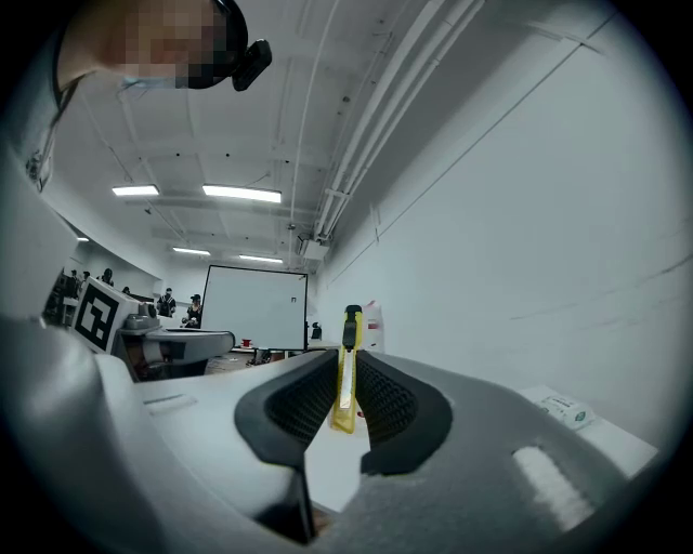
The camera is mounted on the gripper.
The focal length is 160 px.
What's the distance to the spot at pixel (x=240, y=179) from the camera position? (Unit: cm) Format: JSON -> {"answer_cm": 240.1}
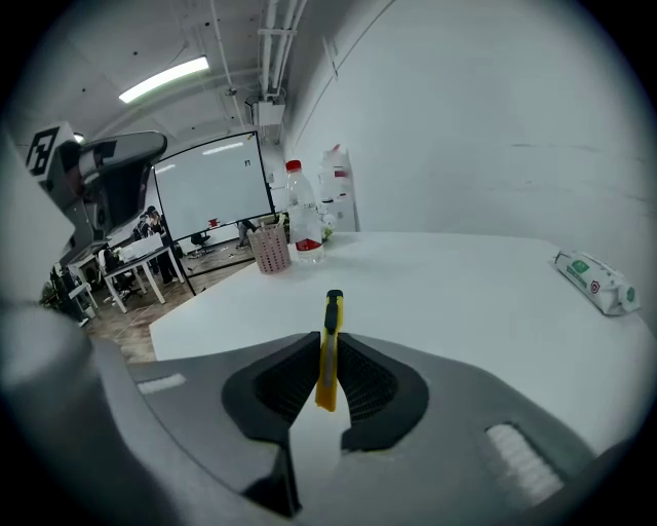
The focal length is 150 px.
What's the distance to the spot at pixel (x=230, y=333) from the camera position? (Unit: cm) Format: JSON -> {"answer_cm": 18.0}
